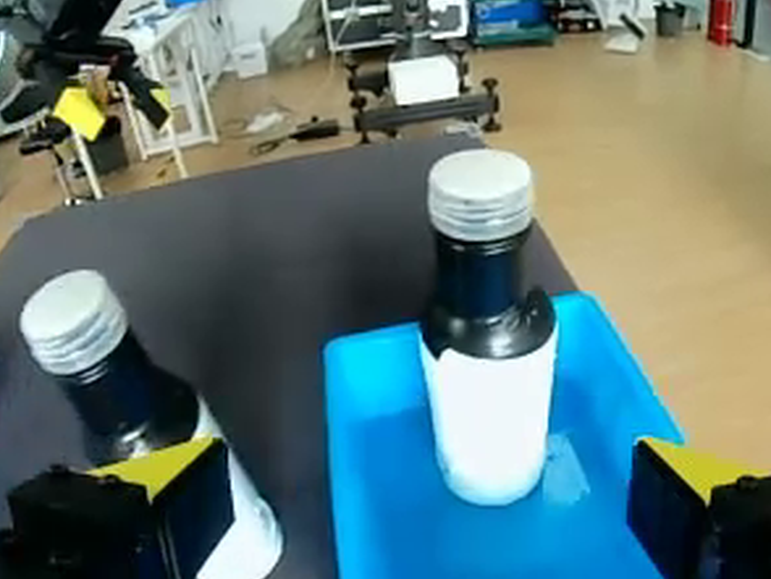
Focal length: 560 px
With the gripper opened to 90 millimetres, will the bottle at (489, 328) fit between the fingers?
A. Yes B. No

A

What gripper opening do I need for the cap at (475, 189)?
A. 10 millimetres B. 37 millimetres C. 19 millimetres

B

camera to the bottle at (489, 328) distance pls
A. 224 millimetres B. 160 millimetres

A

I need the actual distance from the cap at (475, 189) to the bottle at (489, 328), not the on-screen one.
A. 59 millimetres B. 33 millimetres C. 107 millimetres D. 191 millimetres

A

